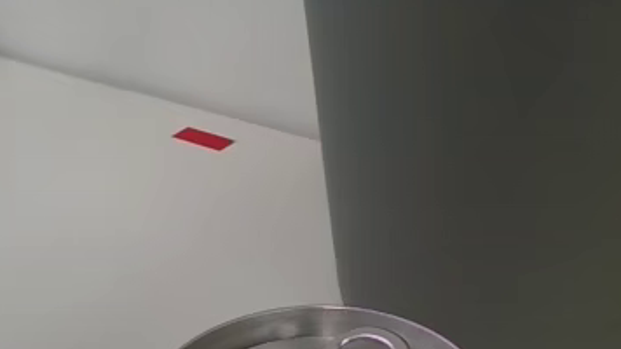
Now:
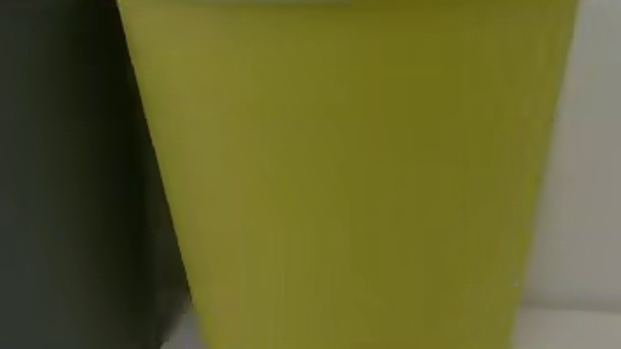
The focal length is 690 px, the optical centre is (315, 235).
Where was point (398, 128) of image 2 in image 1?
out of view
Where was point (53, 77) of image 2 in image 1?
out of view
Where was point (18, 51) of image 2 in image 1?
out of view
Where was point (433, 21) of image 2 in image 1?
out of view
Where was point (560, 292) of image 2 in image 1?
out of view
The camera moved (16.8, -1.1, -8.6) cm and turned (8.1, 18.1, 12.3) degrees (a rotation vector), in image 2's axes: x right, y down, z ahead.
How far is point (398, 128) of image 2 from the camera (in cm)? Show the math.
Match in image 1: out of view, so can't triangulate
Depth by eye ≈ 23.2 cm
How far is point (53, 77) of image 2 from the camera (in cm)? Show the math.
Match in image 1: out of view, so can't triangulate
Depth by eye ≈ 29.6 cm
